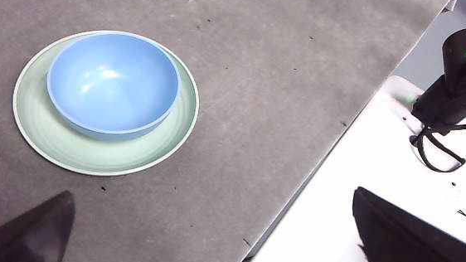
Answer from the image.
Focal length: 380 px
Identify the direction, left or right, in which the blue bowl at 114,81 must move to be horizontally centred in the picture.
right
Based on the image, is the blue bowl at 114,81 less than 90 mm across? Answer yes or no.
no
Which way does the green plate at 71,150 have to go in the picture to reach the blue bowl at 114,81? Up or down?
up
